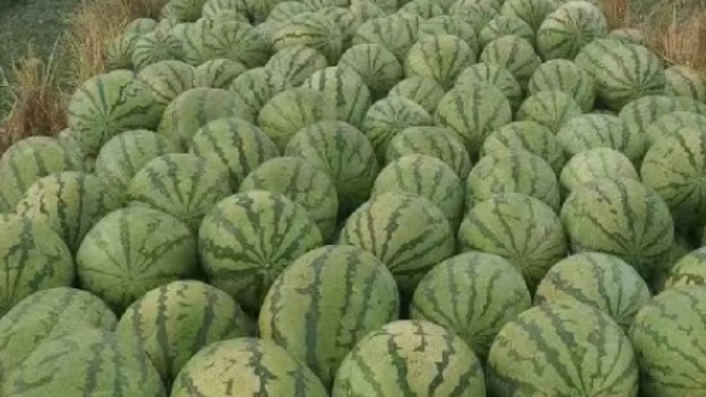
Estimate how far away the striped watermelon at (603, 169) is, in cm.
312.8
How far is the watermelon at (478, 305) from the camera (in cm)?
237.5
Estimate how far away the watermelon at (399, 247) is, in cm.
266.0
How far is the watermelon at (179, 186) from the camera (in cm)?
290.2
